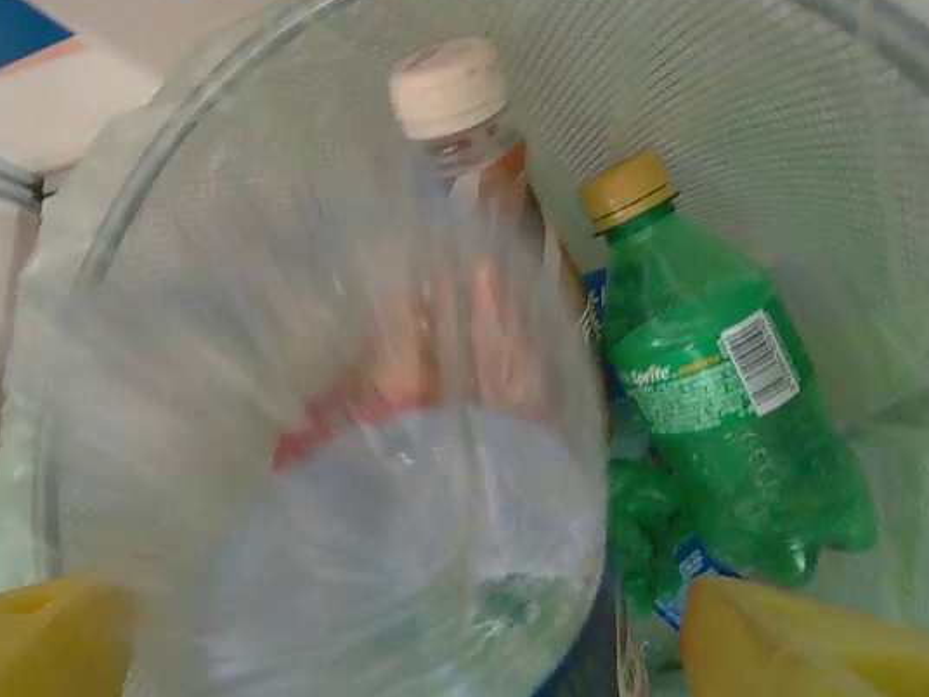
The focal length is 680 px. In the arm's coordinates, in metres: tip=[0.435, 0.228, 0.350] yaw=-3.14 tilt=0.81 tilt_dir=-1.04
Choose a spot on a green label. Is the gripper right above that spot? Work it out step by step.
Green label: at (727, 371)
Spot straight below the gripper: (637, 546)
Offset right in the picture ~ 0.037 m
Offset up in the picture ~ 0.058 m
Picture right, in the arm's axes = (cos(yaw), sin(yaw)) = (cos(-3.14), sin(-3.14)) = (-1.000, -0.002)
Picture up, in the arm's axes = (-sin(yaw), cos(yaw)) = (0.002, -1.000)
Move = offset right * picture right + offset up * picture up = 0.037 * (-1.000, -0.002) + 0.058 * (0.002, -1.000) = (-0.037, -0.058) m
Goal = tip + move = (0.435, 0.228) + (-0.037, -0.058) = (0.398, 0.170) m
Distance to move = sqrt((-0.037)**2 + (-0.058)**2) = 0.069 m
Lined up (within 0.02 m)? 0.069 >= 0.02, so no
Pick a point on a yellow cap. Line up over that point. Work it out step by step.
Yellow cap: at (635, 186)
Spot straight below the gripper: (637, 546)
Offset right in the picture ~ 0.015 m
Offset up in the picture ~ 0.122 m
Picture right, in the arm's axes = (cos(yaw), sin(yaw)) = (cos(-3.14), sin(-3.14)) = (-1.000, -0.002)
Picture up, in the arm's axes = (-sin(yaw), cos(yaw)) = (0.002, -1.000)
Move = offset right * picture right + offset up * picture up = 0.015 * (-1.000, -0.002) + 0.122 * (0.002, -1.000) = (-0.015, -0.122) m
Goal = tip + move = (0.435, 0.228) + (-0.015, -0.122) = (0.420, 0.106) m
Distance to move = sqrt((-0.015)**2 + (-0.122)**2) = 0.123 m
Already lined up (within 0.02 m)? 0.123 >= 0.02, so no
